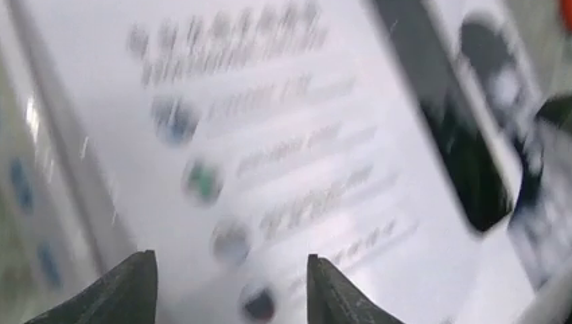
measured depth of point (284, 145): 20 centimeters
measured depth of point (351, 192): 21 centimeters
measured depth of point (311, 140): 21 centimeters
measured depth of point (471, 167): 26 centimeters
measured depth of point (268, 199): 19 centimeters
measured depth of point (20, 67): 16 centimeters
